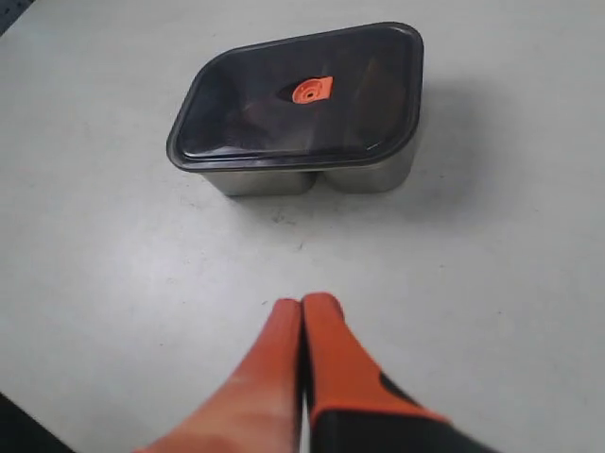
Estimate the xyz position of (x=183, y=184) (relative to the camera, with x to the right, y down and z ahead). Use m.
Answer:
(-0.123, -0.023, 0.489)

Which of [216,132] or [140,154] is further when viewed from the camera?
[140,154]

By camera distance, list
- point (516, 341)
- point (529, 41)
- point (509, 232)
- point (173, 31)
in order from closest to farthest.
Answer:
point (516, 341), point (509, 232), point (529, 41), point (173, 31)

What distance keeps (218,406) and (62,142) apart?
62.0 cm

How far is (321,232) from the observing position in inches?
15.74

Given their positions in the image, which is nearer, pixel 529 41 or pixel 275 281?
pixel 275 281

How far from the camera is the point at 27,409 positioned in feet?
1.327

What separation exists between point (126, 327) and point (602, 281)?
373 millimetres

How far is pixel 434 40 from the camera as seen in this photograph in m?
0.478

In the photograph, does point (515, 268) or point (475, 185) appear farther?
point (475, 185)

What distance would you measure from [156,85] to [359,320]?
1.382 ft

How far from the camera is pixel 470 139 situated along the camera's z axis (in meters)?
0.398

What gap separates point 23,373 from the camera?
0.427 m

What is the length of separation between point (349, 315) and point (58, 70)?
0.614 meters

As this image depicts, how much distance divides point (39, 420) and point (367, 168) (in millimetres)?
344

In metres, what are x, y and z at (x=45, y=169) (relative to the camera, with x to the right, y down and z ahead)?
(-0.318, -0.046, 0.586)

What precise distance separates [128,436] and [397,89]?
339 mm

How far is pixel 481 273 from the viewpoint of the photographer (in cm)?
33.6

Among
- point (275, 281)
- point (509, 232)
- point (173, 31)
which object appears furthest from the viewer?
point (173, 31)

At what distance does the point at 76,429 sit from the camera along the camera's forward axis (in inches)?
14.89

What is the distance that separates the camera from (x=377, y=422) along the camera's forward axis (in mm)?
65

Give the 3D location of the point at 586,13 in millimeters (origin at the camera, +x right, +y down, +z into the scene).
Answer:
(261, -176, 429)

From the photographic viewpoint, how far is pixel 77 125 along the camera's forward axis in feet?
2.021
